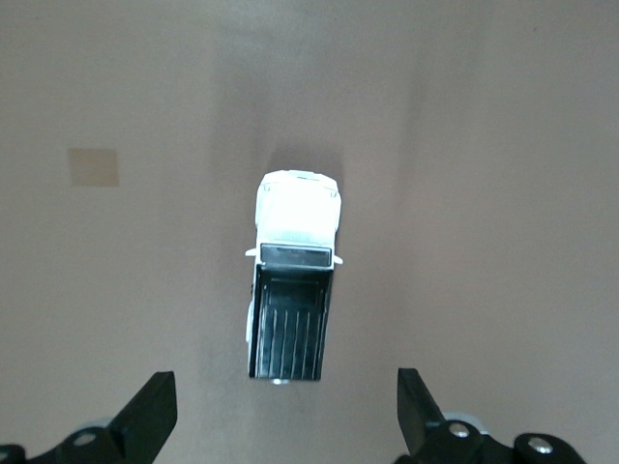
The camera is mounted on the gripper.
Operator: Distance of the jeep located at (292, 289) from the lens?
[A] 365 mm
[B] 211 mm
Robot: B
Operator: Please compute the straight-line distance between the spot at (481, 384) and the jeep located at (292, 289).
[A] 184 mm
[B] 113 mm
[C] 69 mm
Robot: A
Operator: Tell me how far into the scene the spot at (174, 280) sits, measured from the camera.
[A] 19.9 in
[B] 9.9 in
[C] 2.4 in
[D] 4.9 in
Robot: B
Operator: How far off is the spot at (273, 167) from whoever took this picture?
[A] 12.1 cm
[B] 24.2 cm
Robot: B
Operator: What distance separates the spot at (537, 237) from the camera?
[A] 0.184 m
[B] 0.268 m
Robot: B
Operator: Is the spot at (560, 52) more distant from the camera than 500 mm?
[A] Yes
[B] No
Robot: B
